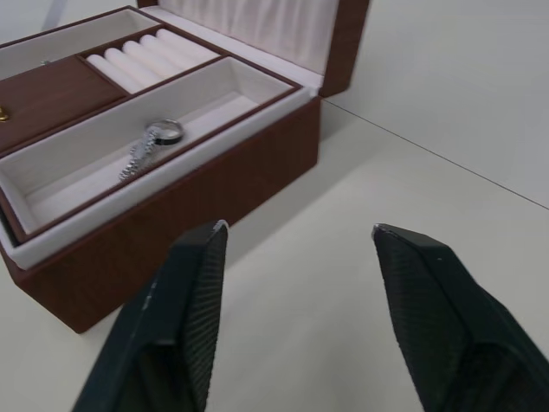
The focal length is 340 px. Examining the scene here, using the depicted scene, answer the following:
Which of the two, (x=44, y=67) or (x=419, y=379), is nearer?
(x=419, y=379)

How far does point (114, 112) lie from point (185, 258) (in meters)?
0.152

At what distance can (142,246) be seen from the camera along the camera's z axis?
0.521ft

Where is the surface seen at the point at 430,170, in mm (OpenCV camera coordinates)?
(108, -25, 234)

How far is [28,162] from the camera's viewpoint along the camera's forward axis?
17.3 cm

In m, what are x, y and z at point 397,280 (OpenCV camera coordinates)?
(0.032, 0.019, 0.086)

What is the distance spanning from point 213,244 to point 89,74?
197 mm

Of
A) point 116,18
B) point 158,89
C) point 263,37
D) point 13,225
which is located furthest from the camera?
point 116,18

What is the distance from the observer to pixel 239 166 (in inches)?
7.06

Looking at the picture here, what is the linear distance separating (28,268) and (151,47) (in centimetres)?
18.9

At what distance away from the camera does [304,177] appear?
0.758 ft

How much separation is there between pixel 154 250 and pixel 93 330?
0.050 meters

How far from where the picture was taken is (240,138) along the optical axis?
6.82 inches

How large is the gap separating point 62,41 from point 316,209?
25.6 cm

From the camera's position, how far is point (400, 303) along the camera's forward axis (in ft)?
0.278

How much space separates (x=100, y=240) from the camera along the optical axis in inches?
5.54

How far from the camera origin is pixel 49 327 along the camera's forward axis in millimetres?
170

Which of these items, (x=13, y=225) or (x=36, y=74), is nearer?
(x=13, y=225)

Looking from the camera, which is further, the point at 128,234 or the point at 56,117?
the point at 56,117

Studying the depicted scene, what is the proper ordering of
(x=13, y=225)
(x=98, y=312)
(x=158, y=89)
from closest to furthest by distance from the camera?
(x=13, y=225)
(x=98, y=312)
(x=158, y=89)

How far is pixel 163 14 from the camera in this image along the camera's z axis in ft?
1.005

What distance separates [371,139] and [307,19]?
0.322 feet

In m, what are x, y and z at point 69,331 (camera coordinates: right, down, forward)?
(-0.102, 0.063, 0.168)
